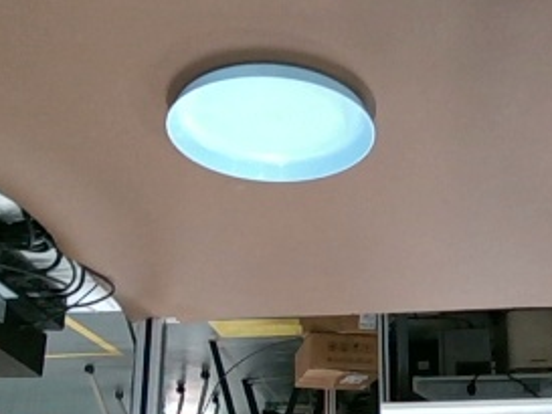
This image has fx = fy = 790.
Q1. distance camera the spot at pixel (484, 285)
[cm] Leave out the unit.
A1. 118.0

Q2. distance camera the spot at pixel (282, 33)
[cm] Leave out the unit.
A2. 63.2

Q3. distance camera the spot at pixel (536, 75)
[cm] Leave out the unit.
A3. 66.3

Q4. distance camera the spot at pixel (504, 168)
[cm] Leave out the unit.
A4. 82.3

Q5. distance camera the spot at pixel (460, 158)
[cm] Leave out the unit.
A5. 80.7

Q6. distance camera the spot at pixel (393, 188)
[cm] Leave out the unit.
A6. 87.9

